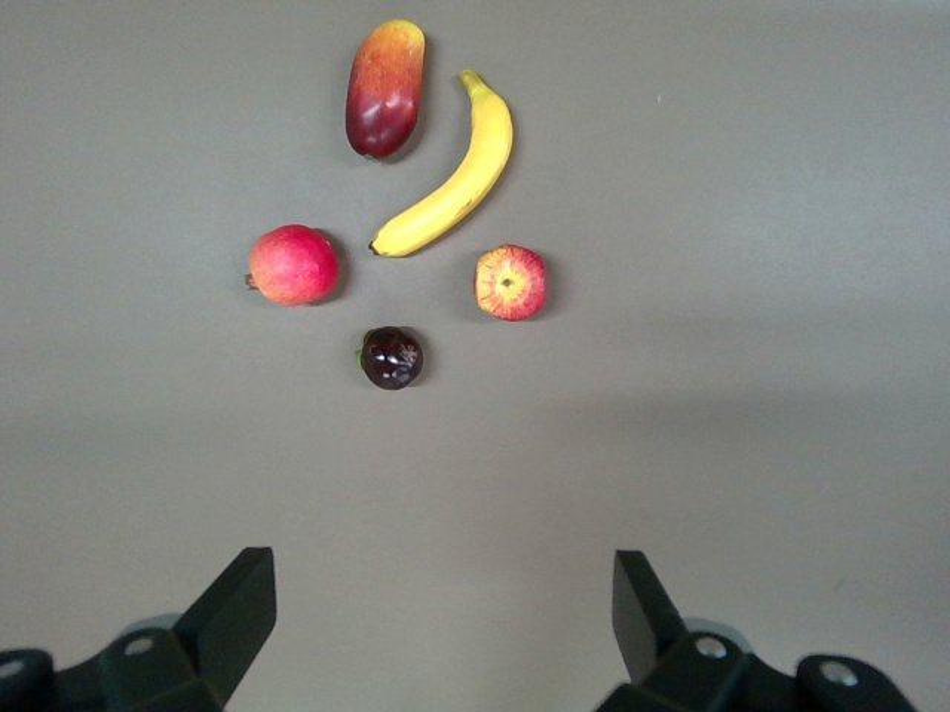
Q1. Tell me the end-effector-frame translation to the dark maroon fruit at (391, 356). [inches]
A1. 2.9 inches to the left, 1.4 inches up, 14.9 inches forward

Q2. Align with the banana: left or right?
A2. left

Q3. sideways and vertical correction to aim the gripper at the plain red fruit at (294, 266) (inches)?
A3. 6.1 inches to the left, 4.6 inches up

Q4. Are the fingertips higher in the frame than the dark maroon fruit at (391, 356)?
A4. no

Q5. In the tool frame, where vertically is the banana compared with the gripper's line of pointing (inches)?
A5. 6.3 inches up

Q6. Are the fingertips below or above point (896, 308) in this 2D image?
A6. below

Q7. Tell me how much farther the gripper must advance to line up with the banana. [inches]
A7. around 15.1 inches

